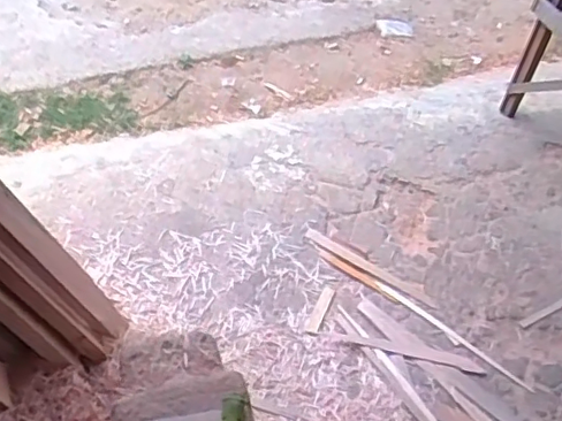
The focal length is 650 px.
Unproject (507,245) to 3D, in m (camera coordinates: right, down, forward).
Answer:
(0.601, 0.094, 1.724)

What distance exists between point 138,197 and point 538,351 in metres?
1.075

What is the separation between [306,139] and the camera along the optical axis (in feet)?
6.304

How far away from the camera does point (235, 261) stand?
1.614 m

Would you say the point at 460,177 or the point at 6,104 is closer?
the point at 460,177

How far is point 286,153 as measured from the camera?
1861 mm

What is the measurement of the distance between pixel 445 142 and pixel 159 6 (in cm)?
129.4

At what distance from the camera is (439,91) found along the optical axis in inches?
86.40

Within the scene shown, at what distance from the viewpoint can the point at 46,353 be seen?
45.48 inches

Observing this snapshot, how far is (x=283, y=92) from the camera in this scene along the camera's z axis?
221.5 cm

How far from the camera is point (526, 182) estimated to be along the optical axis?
6.208 feet

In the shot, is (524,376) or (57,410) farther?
(524,376)

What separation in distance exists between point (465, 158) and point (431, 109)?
0.706 feet

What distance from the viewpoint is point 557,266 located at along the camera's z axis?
1.682 metres

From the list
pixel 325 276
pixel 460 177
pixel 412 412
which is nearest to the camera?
pixel 412 412

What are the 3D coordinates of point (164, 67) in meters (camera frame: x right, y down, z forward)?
(-0.398, -0.486, 2.228)

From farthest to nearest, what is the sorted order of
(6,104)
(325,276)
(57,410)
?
(6,104) > (325,276) > (57,410)

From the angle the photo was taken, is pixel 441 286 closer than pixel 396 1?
Yes

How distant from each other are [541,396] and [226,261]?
2.612ft

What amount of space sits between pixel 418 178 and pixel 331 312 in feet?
1.774

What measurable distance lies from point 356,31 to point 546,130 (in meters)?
0.805

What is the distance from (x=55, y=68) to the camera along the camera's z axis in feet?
7.261

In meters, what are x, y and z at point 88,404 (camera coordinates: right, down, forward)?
(-0.369, 0.371, 1.212)
